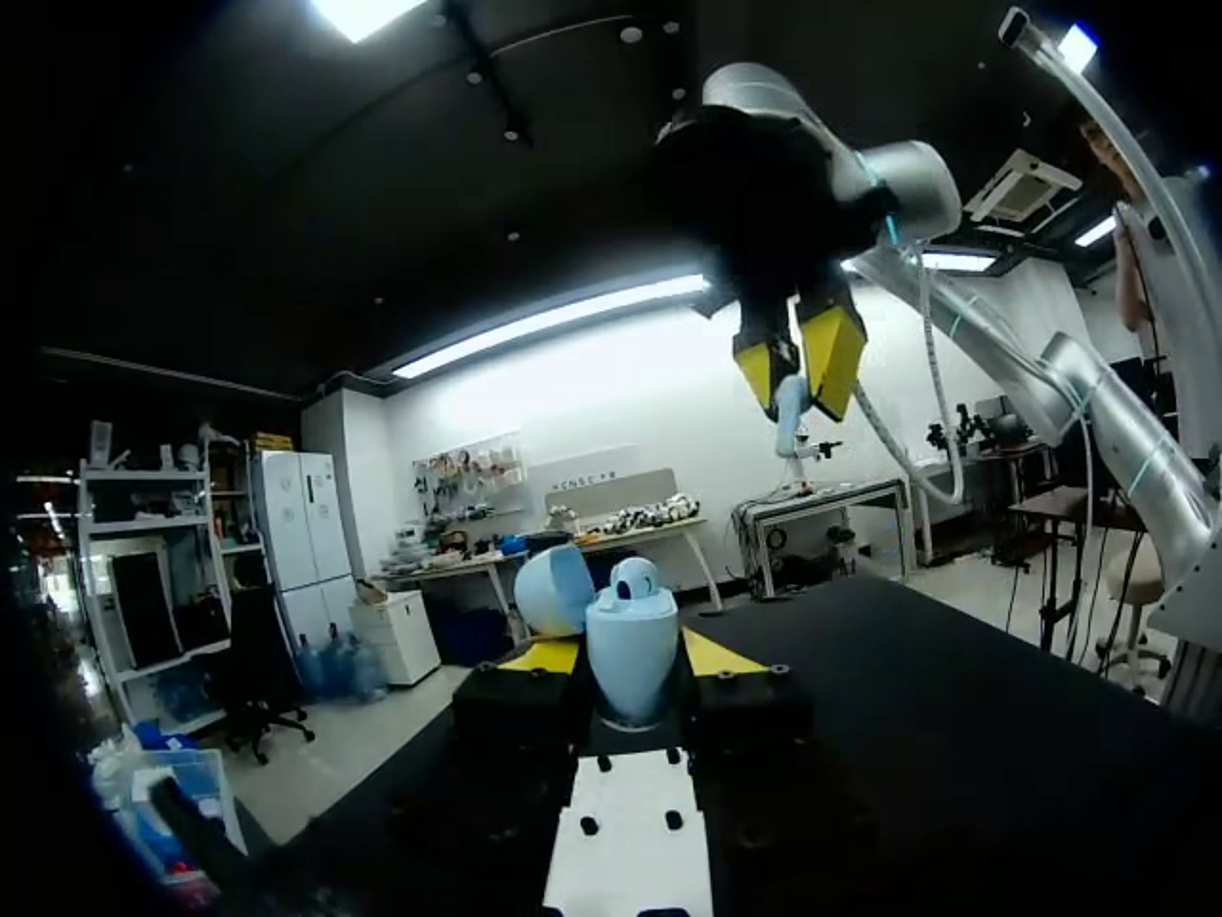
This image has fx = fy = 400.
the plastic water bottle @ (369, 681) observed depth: 1961 mm.
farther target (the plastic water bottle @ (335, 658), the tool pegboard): The tool pegboard.
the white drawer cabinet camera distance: 2202 mm.
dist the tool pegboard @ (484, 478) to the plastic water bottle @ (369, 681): 1982 mm.
